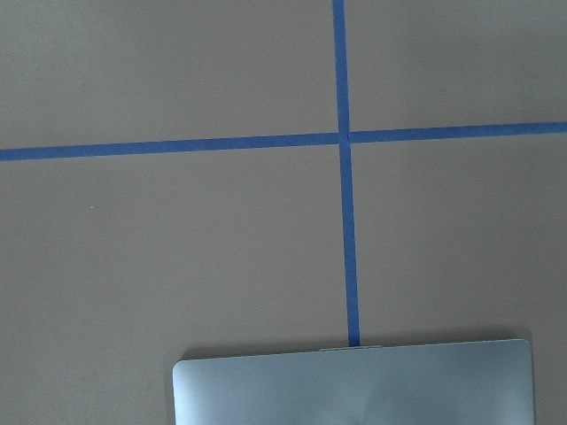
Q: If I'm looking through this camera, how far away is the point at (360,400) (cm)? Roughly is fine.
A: 35
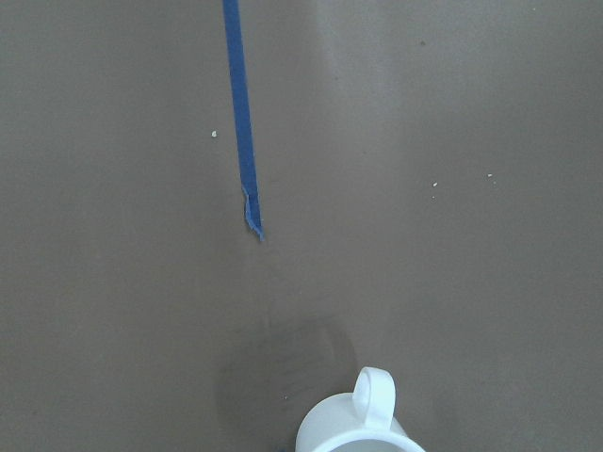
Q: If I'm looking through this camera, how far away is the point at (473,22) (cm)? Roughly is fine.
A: 27
